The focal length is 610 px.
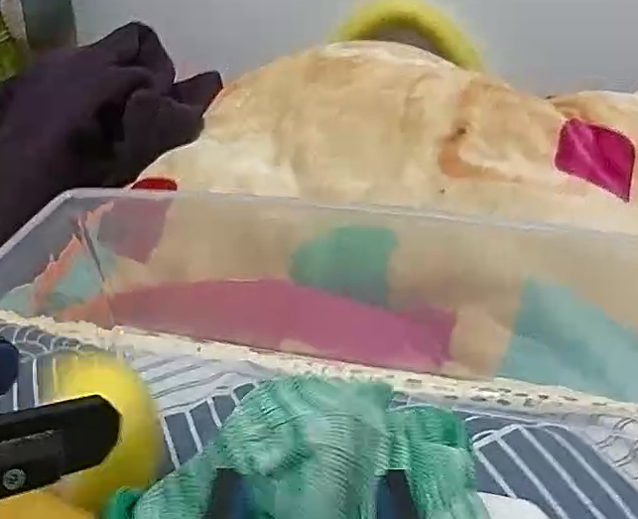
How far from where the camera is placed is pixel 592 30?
120.5 cm

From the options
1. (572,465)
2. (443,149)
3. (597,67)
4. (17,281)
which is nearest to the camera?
(572,465)

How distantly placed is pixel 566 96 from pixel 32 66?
678mm

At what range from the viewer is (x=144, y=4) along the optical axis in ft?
4.879

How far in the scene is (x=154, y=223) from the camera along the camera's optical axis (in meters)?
0.228

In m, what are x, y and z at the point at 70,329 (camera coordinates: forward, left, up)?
(0.242, 0.104, -0.028)

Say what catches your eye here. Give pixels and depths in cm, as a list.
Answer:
- ball (139, 453): 16.9 cm
- green knit cloth (333, 450): 13.4 cm

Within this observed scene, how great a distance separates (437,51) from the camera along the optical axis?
1.340 meters

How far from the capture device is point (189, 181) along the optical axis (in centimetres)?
58.8

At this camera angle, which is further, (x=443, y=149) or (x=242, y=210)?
(x=443, y=149)

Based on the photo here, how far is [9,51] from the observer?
140.1 cm

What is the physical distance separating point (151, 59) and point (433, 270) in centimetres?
66.5

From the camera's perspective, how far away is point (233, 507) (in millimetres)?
103

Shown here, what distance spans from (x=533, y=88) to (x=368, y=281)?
50.64 inches

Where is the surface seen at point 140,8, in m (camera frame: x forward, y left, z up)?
(1.495, 0.464, 0.681)

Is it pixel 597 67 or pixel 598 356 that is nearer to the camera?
pixel 598 356

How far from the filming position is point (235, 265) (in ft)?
0.742

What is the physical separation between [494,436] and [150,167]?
51.6cm
